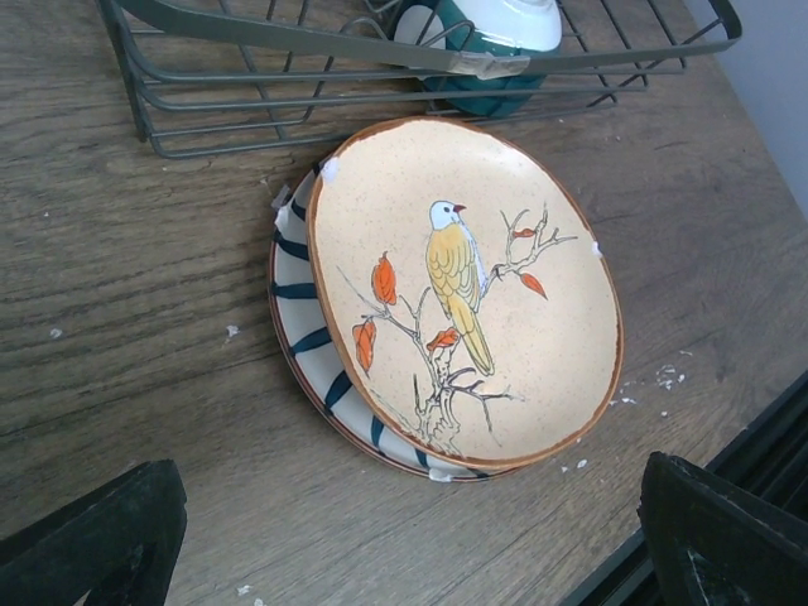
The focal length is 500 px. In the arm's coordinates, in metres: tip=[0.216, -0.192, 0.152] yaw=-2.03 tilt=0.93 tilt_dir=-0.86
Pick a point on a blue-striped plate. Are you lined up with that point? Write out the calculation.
Blue-striped plate: pixel (297, 317)
Where the gripper would land if it went straight down: (260, 501)
Error right in the image ≈ 0.005 m
Error up in the image ≈ 0.078 m
Image right, in the arm's axes = (cos(yaw), sin(yaw)) = (cos(-2.03), sin(-2.03)) = (-0.443, -0.896)
Image up, in the arm's axes = (-sin(yaw), cos(yaw)) = (0.896, -0.443)
Move = error right · image right + error up · image up = 0.005 · (-0.443, -0.896) + 0.078 · (0.896, -0.443) = (0.068, -0.039) m
Goal = tip + move = (0.216, -0.192) + (0.068, -0.039) = (0.284, -0.231) m
Distance to move = √(0.068² + (-0.039)²) = 0.078 m
Lined up (within 0.02 m)? 0.078 ≥ 0.02, so no
